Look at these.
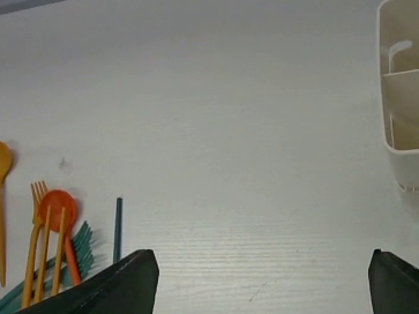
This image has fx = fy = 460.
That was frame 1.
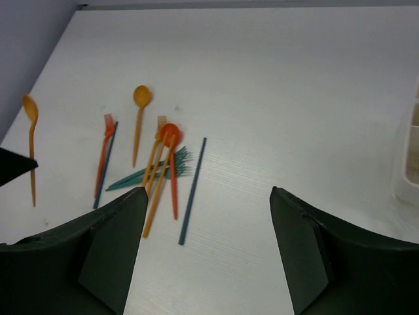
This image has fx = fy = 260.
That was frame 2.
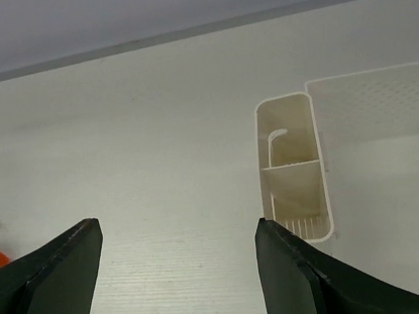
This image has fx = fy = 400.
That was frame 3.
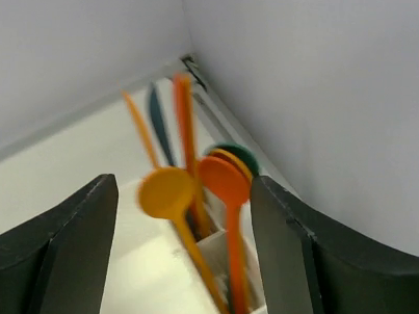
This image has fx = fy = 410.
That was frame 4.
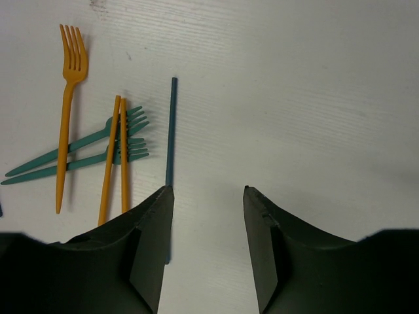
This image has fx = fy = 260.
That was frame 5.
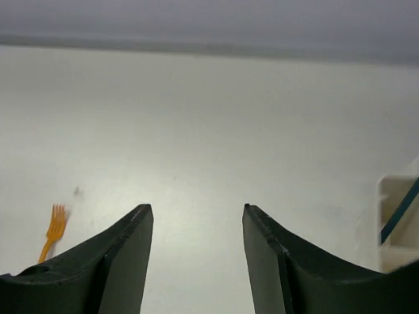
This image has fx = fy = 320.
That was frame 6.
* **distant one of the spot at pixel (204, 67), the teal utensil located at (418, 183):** The spot at pixel (204, 67).
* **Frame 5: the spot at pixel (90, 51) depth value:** 23.0 cm.
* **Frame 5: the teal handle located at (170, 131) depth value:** 23.7 cm.
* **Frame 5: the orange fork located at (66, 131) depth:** 24.1 cm.
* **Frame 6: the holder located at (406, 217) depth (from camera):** 28.6 cm.
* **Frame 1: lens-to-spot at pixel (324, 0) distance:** 49.5 cm.
